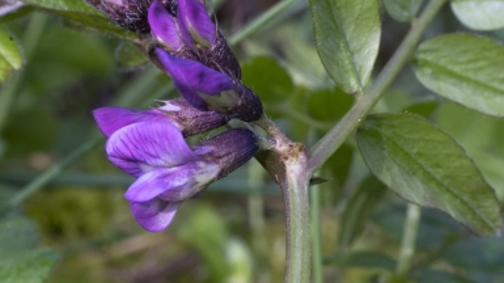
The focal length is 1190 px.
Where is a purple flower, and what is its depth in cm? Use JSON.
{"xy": [173, 167], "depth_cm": 12.6}
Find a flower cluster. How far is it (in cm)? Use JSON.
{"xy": [191, 72], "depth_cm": 11.8}
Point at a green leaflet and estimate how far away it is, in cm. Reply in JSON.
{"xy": [342, 8], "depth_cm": 13.7}
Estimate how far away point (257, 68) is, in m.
0.169
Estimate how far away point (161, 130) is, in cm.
12.3
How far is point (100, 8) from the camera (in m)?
0.131
